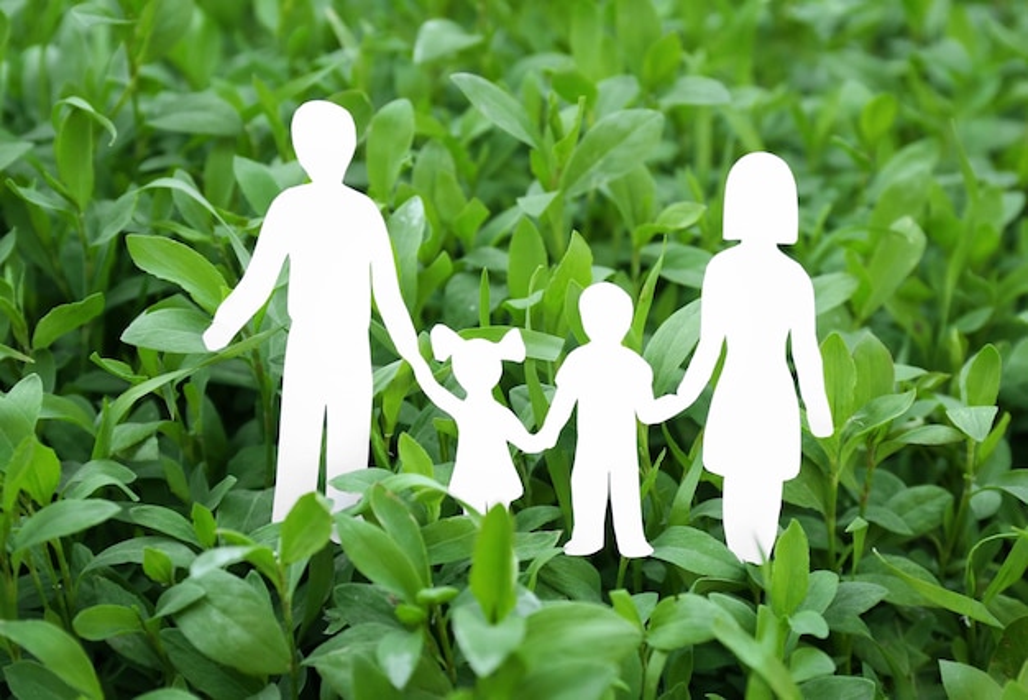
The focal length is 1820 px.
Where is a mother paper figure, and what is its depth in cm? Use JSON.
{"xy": [757, 354], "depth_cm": 48.8}
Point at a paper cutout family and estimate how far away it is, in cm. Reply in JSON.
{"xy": [583, 382], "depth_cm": 47.9}
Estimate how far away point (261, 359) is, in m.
0.511
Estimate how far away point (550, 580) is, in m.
0.486
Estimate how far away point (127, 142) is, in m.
0.619
